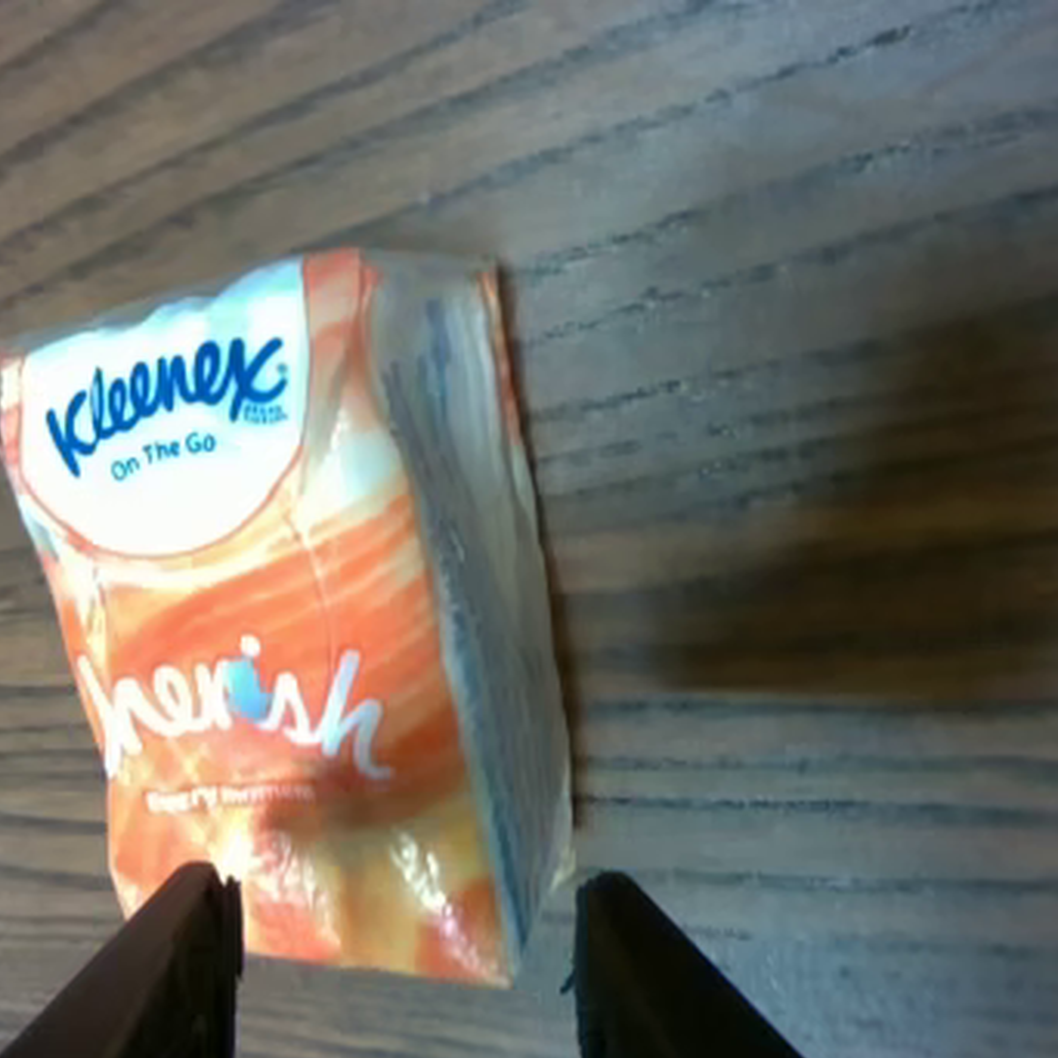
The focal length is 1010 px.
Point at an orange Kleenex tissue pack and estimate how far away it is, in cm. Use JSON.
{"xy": [258, 434], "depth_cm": 9.0}
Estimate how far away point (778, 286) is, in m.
0.101
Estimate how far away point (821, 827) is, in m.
0.113
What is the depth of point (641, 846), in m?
0.122
